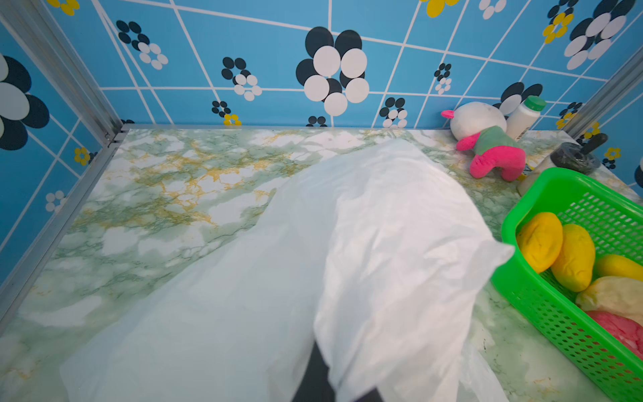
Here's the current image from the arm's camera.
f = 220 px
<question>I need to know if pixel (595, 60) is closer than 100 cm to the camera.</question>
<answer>yes</answer>
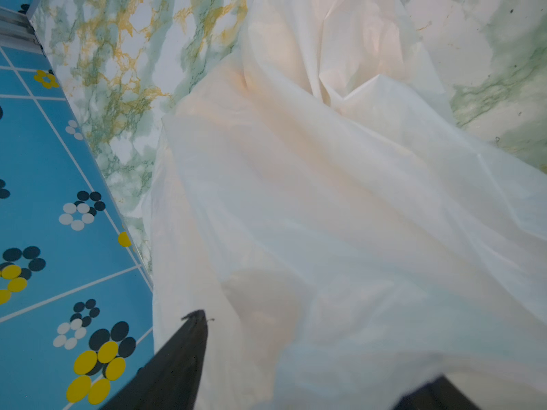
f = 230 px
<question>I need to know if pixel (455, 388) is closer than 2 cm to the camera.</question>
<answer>no</answer>
